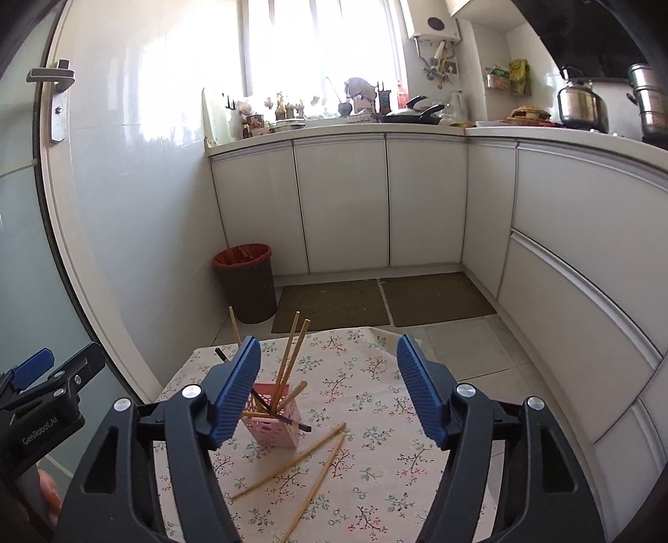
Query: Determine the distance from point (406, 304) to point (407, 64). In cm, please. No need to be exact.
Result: Just about 153 centimeters.
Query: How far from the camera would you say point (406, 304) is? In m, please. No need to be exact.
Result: Roughly 1.14 meters.
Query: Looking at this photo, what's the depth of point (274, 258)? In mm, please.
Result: 1277 millimeters from the camera.
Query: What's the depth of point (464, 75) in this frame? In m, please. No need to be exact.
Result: It's about 1.12 meters away.
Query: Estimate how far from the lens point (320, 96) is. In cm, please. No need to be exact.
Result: Somewhere near 141 centimeters.
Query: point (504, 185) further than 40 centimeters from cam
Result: yes
